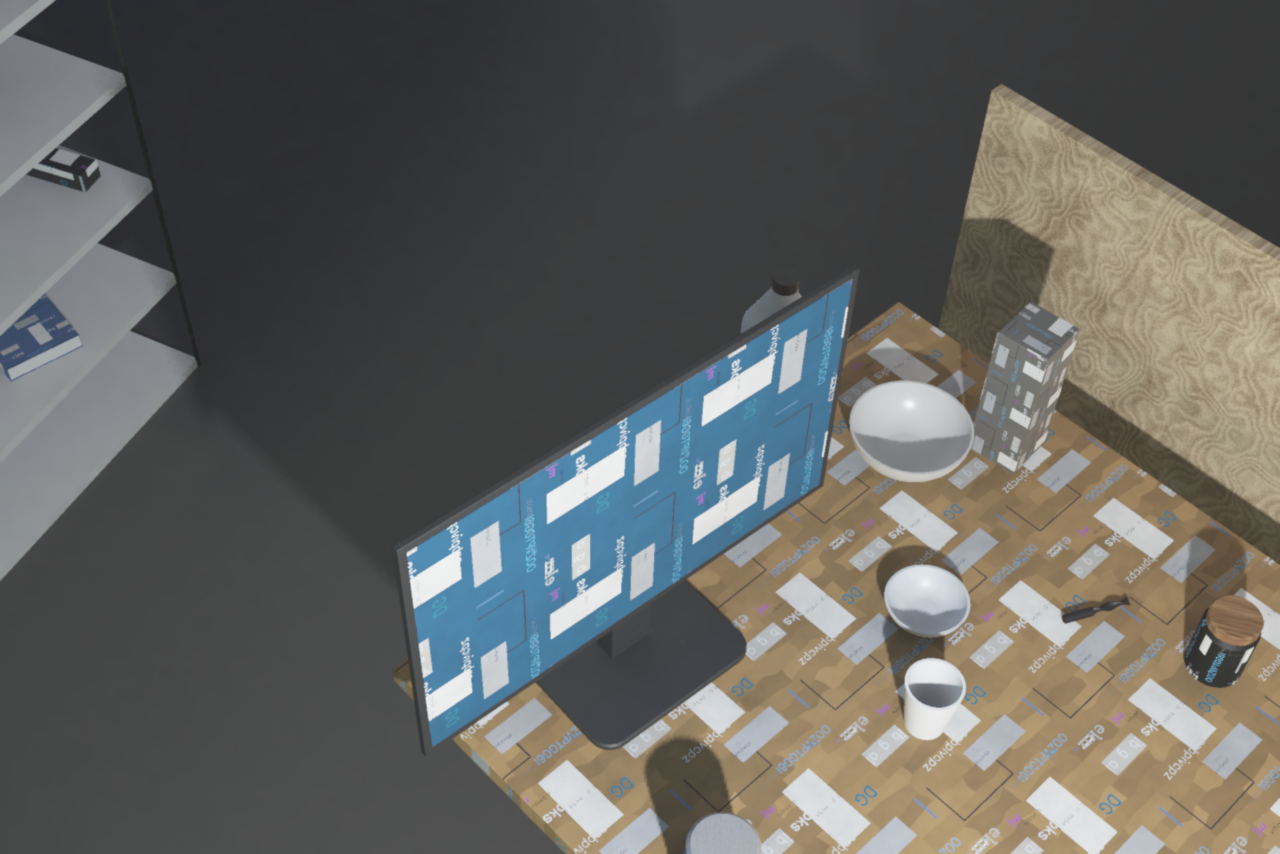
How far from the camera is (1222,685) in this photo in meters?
1.904

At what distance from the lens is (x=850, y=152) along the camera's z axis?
11.876 feet

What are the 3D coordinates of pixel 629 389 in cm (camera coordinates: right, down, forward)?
(-2.0, -7.0, 315.7)

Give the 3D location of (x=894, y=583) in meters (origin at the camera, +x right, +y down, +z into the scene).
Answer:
(0.295, 0.182, 1.970)

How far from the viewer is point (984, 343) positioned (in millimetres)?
2433

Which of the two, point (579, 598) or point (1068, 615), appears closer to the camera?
point (579, 598)

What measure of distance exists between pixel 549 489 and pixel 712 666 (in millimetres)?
425

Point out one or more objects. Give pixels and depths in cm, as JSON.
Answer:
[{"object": "jar", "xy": [1224, 641], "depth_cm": 185.0}, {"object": "box", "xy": [1022, 386], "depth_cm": 200.8}]

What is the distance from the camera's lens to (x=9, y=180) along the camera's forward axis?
8.222ft

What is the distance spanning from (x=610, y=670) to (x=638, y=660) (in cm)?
3.4

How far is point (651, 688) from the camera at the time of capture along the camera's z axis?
1.884 meters

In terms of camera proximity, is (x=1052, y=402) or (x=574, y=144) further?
(x=574, y=144)

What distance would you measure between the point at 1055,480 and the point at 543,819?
30.61 inches

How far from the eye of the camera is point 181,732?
8.722ft

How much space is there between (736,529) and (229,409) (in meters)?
1.487

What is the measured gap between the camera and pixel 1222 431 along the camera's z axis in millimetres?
2175

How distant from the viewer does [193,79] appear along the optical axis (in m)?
3.729

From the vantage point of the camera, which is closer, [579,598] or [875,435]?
[579,598]
